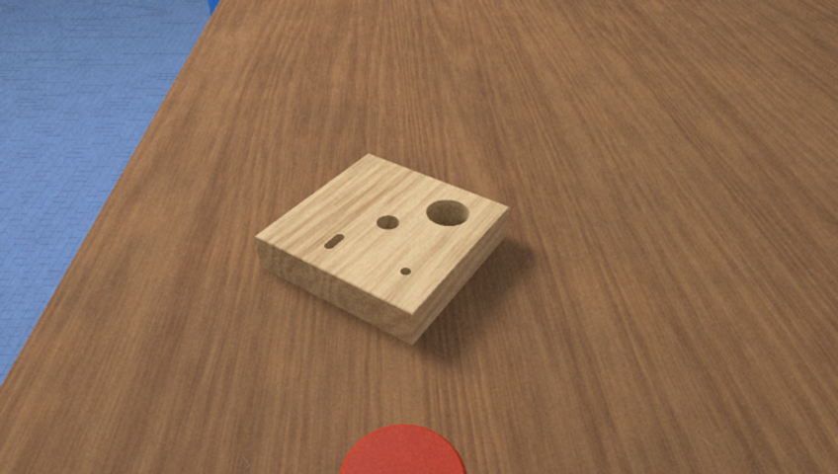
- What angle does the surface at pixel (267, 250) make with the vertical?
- 0°.
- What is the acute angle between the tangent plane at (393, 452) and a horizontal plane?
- 0°.
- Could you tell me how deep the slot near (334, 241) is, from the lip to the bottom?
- 6 millimetres.
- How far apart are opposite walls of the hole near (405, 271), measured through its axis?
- 5 millimetres.
